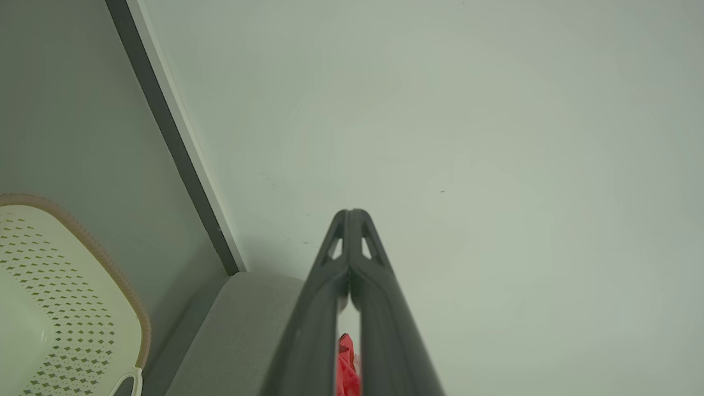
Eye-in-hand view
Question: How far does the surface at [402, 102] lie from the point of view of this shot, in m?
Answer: about 0.559 m

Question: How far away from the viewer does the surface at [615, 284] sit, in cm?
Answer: about 65.5 cm

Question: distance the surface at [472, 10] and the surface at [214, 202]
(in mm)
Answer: about 623 mm

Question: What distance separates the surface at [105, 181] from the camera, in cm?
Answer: about 52.6 cm

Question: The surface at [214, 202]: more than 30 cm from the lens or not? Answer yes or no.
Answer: yes

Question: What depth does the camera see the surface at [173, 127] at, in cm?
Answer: about 61.5 cm

